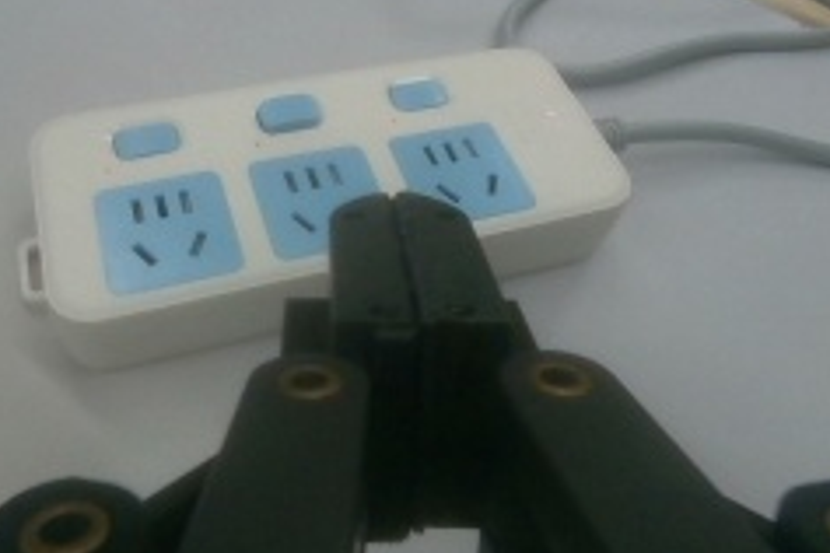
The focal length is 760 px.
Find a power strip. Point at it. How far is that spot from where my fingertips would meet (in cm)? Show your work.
Where the fingertips would meet: at (384, 250), depth ≈ 11.2 cm
Power strip: at (187, 187), depth ≈ 20.8 cm
Ahead = object depth − fingertip depth = 20.8 − 11.2 = 9.6 cm
Right of the fingertips ≈ -4.6 cm
Down from the fingertips ≈ -1.2 cm
Straight-line distance = √(ahead² + right² + down²) = √(9.6² + (-4.6)² + (-1.2)²) = 10.7 cm
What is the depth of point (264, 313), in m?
0.203
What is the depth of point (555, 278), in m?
0.235
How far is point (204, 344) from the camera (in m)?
0.207
